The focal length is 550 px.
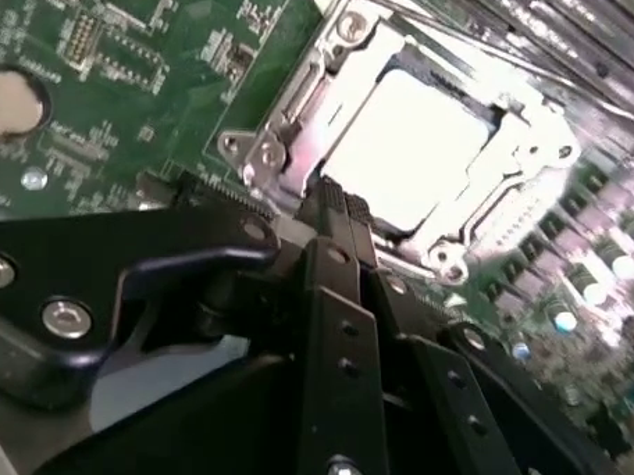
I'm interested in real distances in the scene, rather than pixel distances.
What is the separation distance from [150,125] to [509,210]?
12.4cm

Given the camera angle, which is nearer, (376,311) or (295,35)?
(376,311)

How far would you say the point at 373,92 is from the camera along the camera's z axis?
167 millimetres

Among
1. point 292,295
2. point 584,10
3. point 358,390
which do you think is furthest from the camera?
point 584,10

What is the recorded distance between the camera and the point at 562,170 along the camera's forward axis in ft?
0.618

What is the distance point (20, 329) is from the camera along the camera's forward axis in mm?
65

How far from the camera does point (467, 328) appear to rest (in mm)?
121

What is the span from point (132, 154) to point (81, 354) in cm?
12.7

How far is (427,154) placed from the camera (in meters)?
0.177

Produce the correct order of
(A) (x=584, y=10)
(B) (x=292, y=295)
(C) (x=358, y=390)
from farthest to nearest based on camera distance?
1. (A) (x=584, y=10)
2. (B) (x=292, y=295)
3. (C) (x=358, y=390)

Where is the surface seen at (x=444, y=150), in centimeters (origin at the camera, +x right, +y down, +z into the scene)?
(4.0, -2.7, 17.6)

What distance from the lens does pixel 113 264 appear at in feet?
0.273

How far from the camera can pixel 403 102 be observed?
0.168 meters

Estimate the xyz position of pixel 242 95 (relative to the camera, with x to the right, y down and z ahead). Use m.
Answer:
(-0.023, -0.045, 0.174)

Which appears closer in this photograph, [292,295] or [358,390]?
[358,390]

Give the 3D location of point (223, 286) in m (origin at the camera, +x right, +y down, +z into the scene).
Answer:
(-0.018, 0.009, 0.104)

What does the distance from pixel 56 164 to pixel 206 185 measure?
0.051m

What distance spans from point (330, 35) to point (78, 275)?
0.367 feet

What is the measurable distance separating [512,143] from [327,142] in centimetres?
5.8

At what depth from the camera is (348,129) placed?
17.2cm

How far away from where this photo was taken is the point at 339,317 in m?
0.094

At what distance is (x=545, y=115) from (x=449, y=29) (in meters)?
0.043

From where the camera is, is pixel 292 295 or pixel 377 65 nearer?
pixel 292 295
